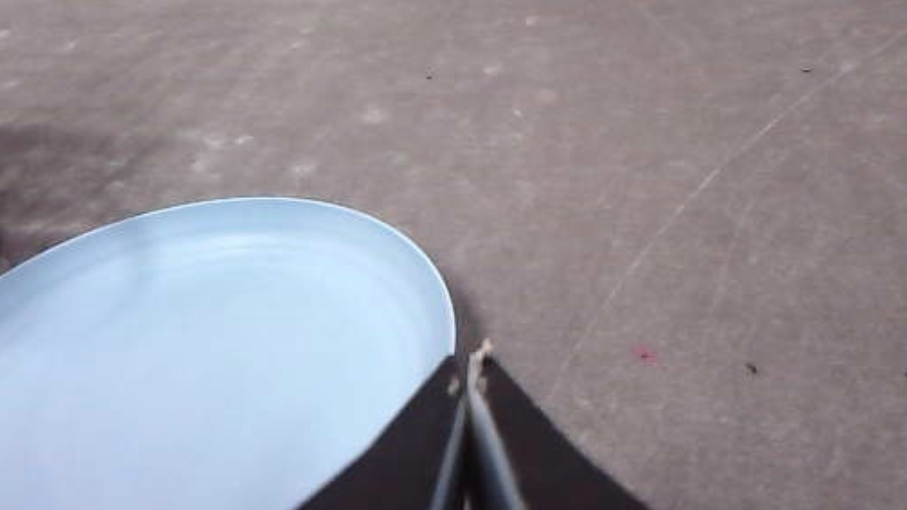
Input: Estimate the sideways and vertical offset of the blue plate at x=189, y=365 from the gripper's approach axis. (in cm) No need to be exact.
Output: 11 centimetres to the left; 9 centimetres down.
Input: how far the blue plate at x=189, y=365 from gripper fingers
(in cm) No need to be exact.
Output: 21 centimetres.
